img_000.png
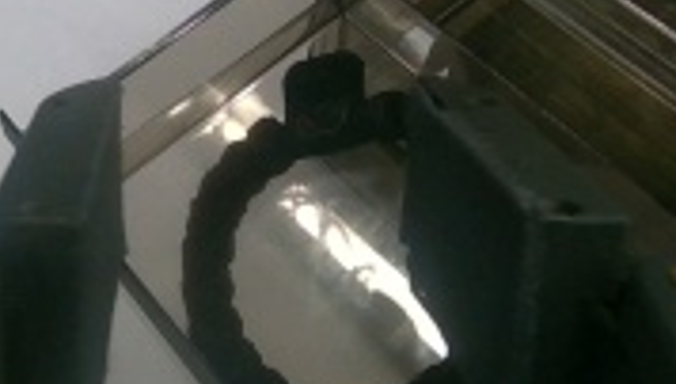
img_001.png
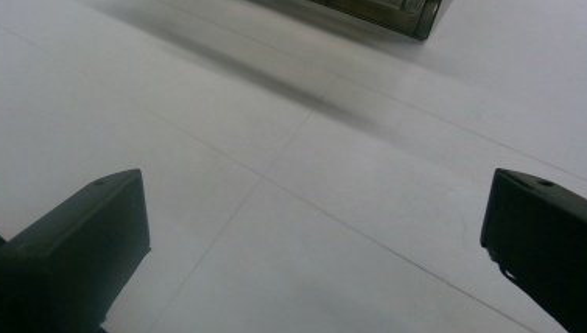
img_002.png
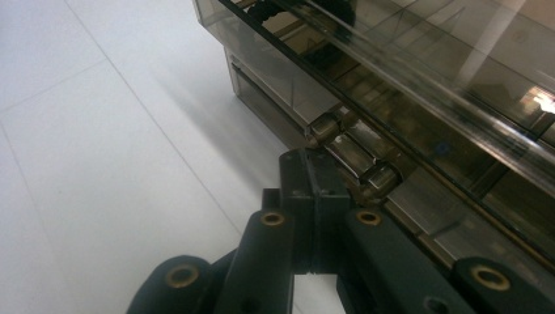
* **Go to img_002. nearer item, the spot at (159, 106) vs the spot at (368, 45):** spot at (368, 45)
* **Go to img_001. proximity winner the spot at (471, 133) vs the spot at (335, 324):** spot at (335, 324)
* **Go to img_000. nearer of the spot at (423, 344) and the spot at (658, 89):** spot at (658, 89)
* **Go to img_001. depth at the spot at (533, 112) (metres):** 0.22
